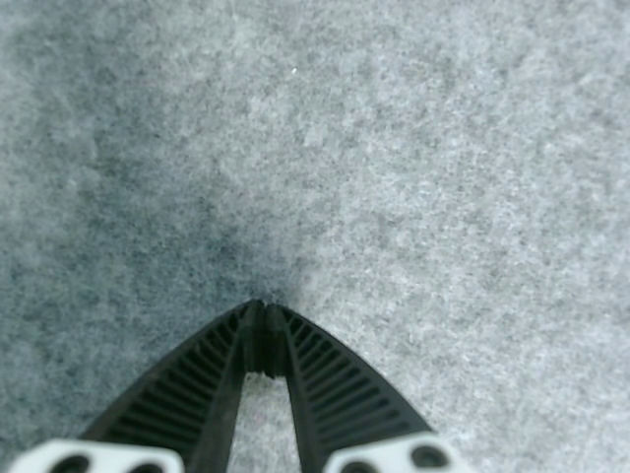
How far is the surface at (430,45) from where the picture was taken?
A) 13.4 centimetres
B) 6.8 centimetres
A) 13.4 centimetres

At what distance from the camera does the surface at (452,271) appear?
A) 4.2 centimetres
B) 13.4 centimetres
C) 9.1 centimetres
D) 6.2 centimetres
B) 13.4 centimetres

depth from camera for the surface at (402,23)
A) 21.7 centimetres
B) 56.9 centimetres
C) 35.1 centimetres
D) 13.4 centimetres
D) 13.4 centimetres

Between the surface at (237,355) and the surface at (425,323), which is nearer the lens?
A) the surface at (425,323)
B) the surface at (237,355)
B) the surface at (237,355)

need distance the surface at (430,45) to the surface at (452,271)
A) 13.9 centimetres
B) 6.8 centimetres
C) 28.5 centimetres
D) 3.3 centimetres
B) 6.8 centimetres

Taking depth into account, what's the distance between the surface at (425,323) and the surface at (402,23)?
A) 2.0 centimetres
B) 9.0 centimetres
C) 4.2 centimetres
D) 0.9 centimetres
B) 9.0 centimetres

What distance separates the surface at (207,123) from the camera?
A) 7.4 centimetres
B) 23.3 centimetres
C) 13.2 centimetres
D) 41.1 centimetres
C) 13.2 centimetres

